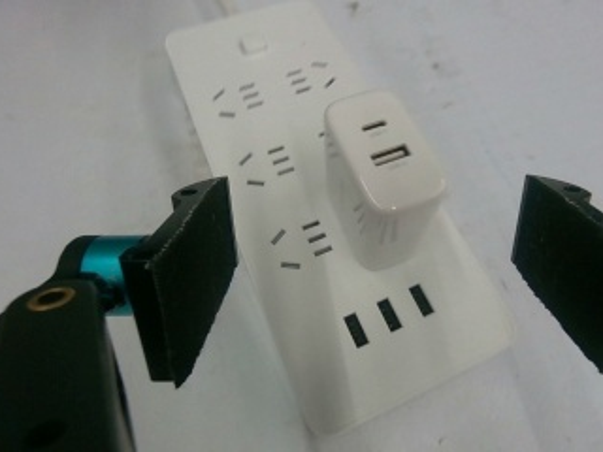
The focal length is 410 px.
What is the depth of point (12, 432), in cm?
4.6
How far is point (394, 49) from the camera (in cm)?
25.3
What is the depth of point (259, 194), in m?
0.17
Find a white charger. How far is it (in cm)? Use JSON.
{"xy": [385, 179], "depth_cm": 12.1}
